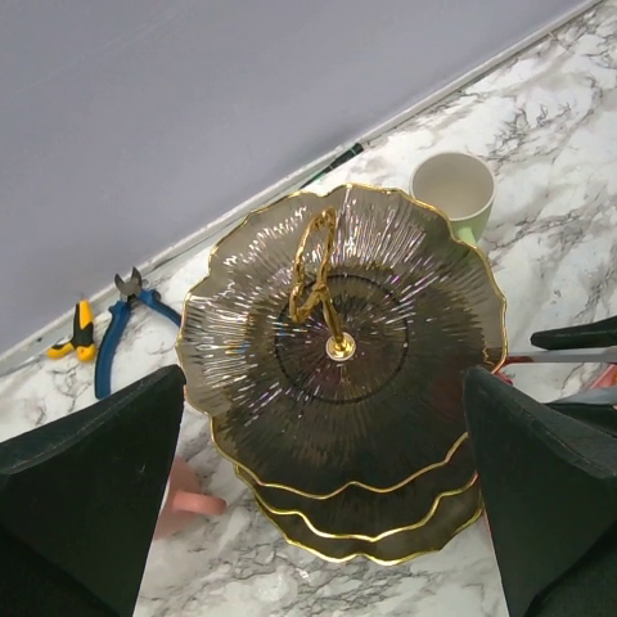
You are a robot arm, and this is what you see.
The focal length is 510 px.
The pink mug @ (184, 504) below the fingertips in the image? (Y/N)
Y.
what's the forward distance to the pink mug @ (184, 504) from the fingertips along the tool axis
Looks like 58 mm.
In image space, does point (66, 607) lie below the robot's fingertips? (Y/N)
Y.
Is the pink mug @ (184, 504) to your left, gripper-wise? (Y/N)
Y
